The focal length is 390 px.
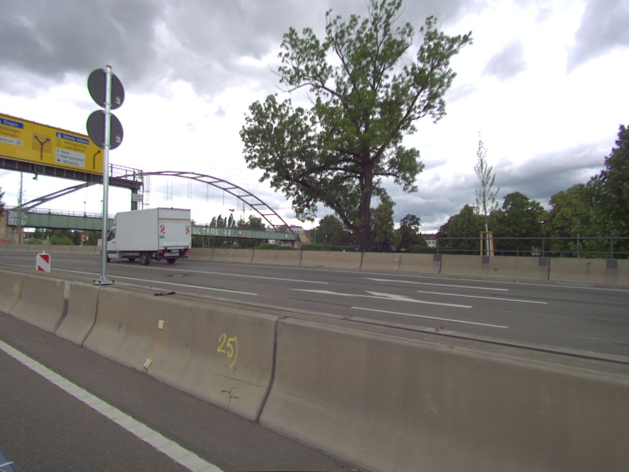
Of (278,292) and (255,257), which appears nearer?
(278,292)

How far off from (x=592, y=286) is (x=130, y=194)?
93.9ft

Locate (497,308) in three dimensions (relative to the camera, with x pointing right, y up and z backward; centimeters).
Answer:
(376, -146, -846)

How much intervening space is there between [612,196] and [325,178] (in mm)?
15031

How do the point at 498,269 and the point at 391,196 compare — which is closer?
the point at 498,269

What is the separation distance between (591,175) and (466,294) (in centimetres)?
1172

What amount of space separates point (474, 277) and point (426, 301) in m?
5.64

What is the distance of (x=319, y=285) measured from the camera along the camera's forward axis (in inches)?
481

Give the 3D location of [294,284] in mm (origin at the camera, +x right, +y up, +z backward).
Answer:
(-641, -1488, -12333)

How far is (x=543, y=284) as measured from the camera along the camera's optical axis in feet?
41.0

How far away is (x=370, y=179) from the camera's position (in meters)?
25.0

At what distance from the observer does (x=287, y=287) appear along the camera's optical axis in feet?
38.8

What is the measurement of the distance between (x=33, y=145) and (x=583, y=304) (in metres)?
28.0

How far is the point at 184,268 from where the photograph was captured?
19.1 metres

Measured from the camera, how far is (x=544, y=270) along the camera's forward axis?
13.4 metres

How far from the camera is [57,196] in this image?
196 feet

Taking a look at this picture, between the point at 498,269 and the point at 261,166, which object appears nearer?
the point at 498,269

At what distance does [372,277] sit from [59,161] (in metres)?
22.1

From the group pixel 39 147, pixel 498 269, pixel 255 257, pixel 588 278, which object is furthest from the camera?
pixel 39 147

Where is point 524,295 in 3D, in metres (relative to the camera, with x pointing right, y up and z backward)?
(5.18, -1.43, -10.18)

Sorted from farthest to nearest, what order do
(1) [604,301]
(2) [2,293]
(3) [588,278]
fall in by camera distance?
(3) [588,278], (1) [604,301], (2) [2,293]

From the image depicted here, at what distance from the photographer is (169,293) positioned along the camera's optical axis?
10.6 meters

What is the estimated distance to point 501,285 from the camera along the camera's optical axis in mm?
12286
